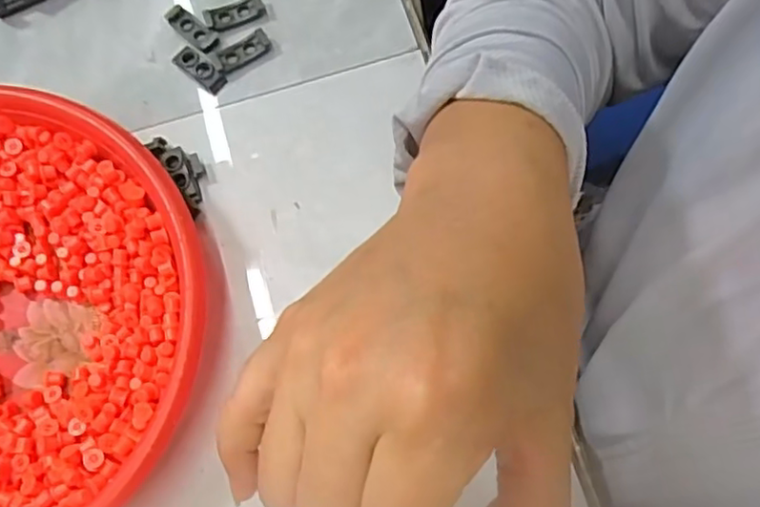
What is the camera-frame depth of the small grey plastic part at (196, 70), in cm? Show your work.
Edge pixels: (179, 51), (223, 86)
Real span across the line of sight ≈ 3.3 cm
Apparent span = √((223 - 179)² + (86 - 51)²) = 56 px
Focal length ≈ 610 px
Depth = focal length · real span / apparent span = 610 · 3.3 / 56 = 35.9 cm
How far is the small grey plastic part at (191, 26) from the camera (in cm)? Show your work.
Edge pixels: (167, 11), (215, 48)
Real span across the line of sight ≈ 3.5 cm
Apparent span = √((215 - 167)² + (48 - 11)²) = 61 px
Depth = focal length · real span / apparent span = 610 · 3.5 / 61 = 35.0 cm
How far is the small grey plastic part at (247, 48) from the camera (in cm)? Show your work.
Edge pixels: (220, 65), (268, 37)
Real span across the line of sight ≈ 3.2 cm
Apparent span = √((268 - 220)² + (65 - 37)²) = 56 px
Depth = focal length · real span / apparent span = 610 · 3.2 / 56 = 34.9 cm
